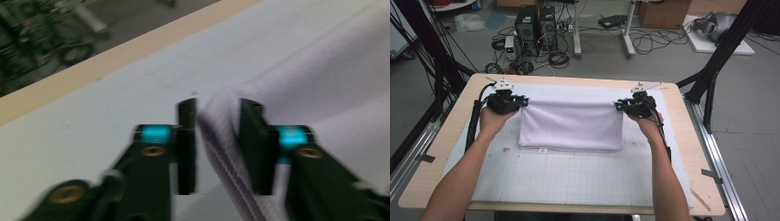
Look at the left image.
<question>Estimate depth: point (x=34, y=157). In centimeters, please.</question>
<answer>roughly 21.6 centimeters</answer>
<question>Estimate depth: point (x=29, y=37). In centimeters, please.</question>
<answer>roughly 121.2 centimeters</answer>
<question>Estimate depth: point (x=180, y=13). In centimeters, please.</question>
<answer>roughly 150.4 centimeters</answer>
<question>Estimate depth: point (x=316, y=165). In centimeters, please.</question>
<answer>roughly 6.3 centimeters</answer>
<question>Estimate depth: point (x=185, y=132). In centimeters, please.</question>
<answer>roughly 7.8 centimeters</answer>
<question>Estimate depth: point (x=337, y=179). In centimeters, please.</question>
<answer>roughly 5.7 centimeters</answer>
